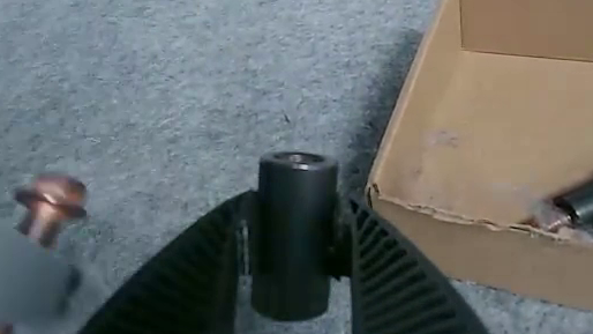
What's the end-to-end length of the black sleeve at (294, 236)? Roughly 1.5 inches
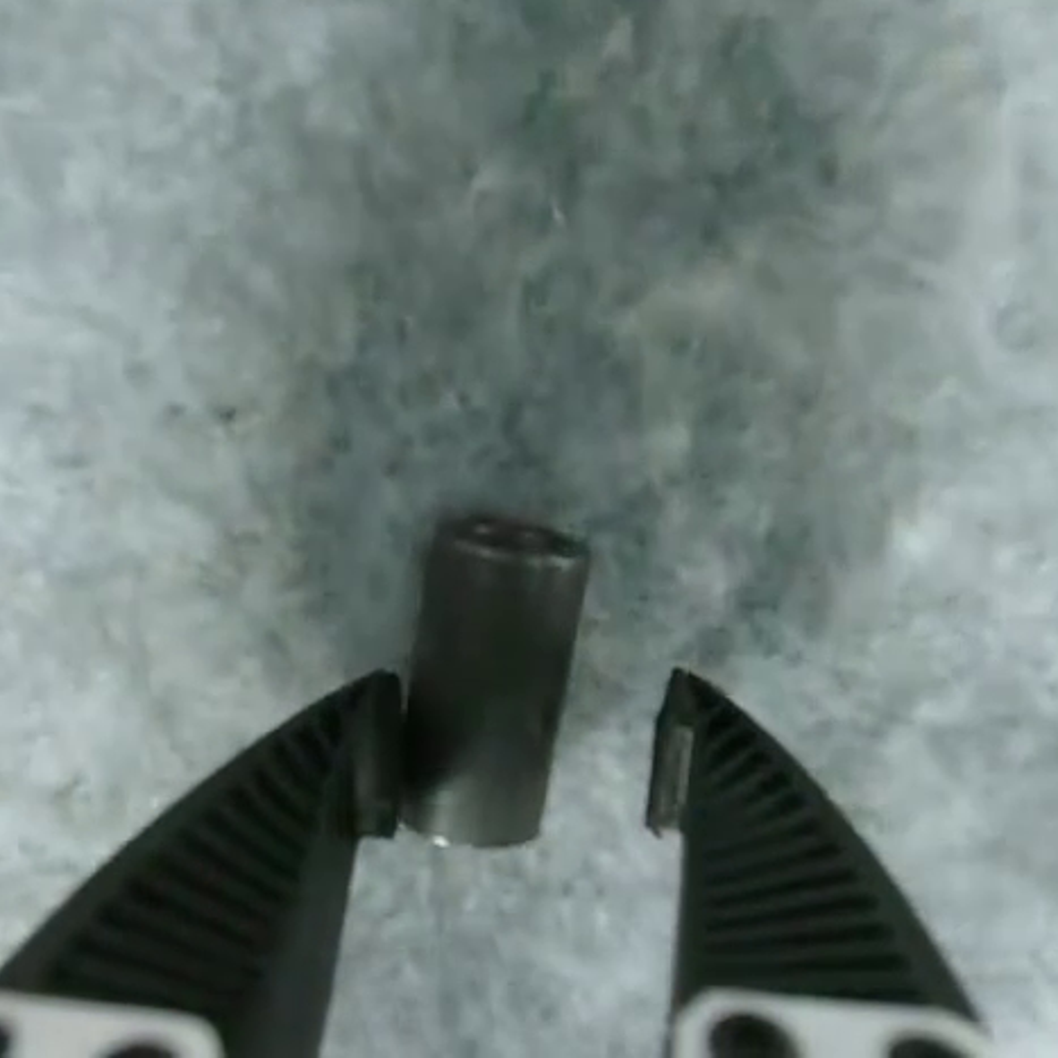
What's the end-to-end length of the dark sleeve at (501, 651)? Roughly 1.4 inches
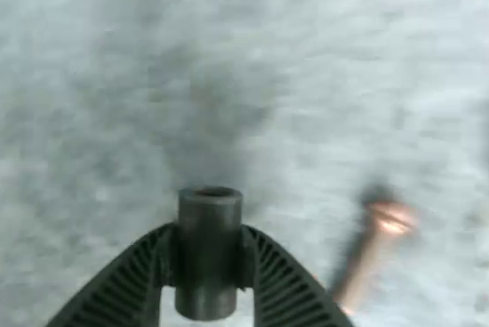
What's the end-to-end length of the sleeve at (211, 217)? Roughly 1.5 inches
